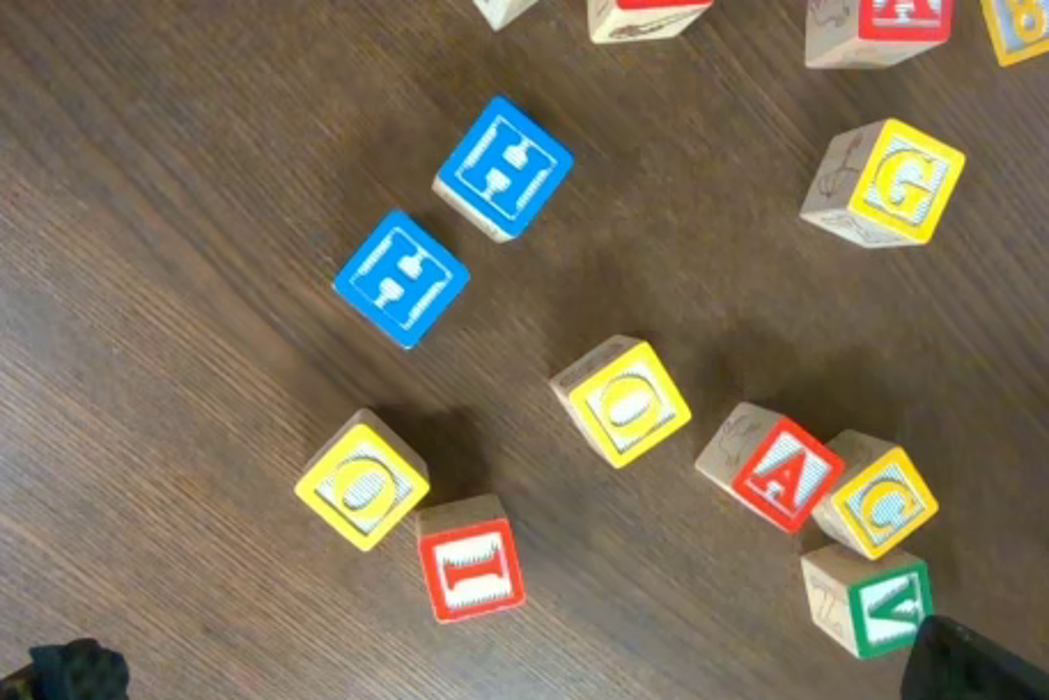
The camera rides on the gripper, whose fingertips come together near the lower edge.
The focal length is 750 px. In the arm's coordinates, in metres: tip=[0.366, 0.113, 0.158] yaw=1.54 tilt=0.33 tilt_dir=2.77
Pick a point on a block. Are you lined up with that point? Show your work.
Block: pixel (361, 485)
Where the gripper would land: (434, 443)
Gap right in the picture ≈ -0.024 m
Gap up in the picture ≈ -0.008 m
Picture right, in the arm's axes = (cos(yaw), sin(yaw)) = (cos(1.54), sin(1.54)) = (0.031, 1.000)
Picture up, in the arm's axes = (-sin(yaw), cos(yaw)) = (-1.000, 0.031)
Move = gap right * picture right + gap up * picture up = -0.024 * (0.031, 1.000) + (-0.008) * (-1.000, 0.031) = (0.007, -0.024) m
New position = tip + move = (0.366, 0.113) + (0.007, -0.024) = (0.373, 0.089) m
Length of the move = sqrt(0.007^2 + (-0.024)^2) = 0.025 m
Lined up (within 0.02 m)? 0.025 >= 0.02, so no
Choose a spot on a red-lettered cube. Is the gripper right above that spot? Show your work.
Red-lettered cube: pixel (469, 547)
Where the gripper would land: (434, 443)
Gap right in the picture ≈ 0.010 m
Gap up in the picture ≈ -0.029 m
Picture right, in the arm's axes = (cos(yaw), sin(yaw)) = (cos(1.54), sin(1.54)) = (0.031, 1.000)
Picture up, in the arm's axes = (-sin(yaw), cos(yaw)) = (-1.000, 0.031)
Move = gap right * picture right + gap up * picture up = 0.010 * (0.031, 1.000) + (-0.029) * (-1.000, 0.031) = (0.029, 0.009) m
New position = tip + move = (0.366, 0.113) + (0.029, 0.009) = (0.395, 0.122) m
Length of the move = sqrt(0.029^2 + 0.009^2) = 0.030 m
Lined up (within 0.02 m)? 0.030 >= 0.02, so no
